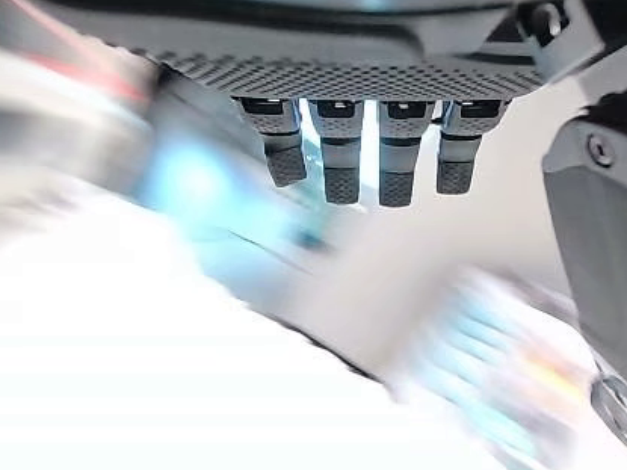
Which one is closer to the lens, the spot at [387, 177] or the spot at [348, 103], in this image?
The spot at [348, 103]
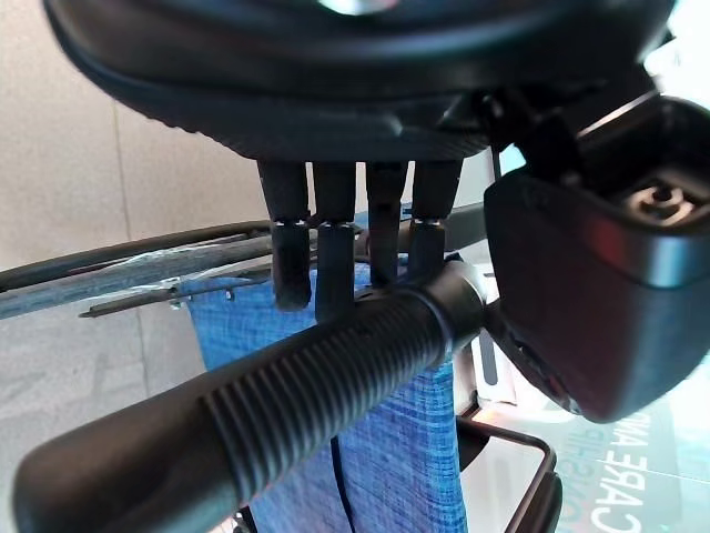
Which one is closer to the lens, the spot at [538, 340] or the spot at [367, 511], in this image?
The spot at [538, 340]
